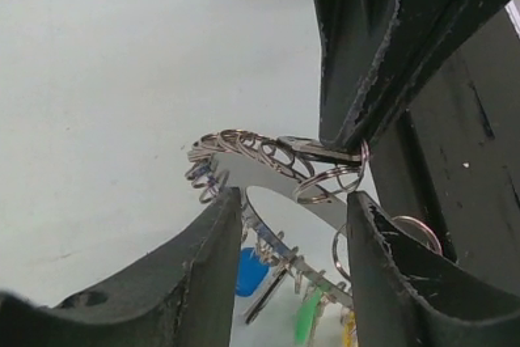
### What's the fingertip-to-target distance if the target is the blue tag?
0.215 m

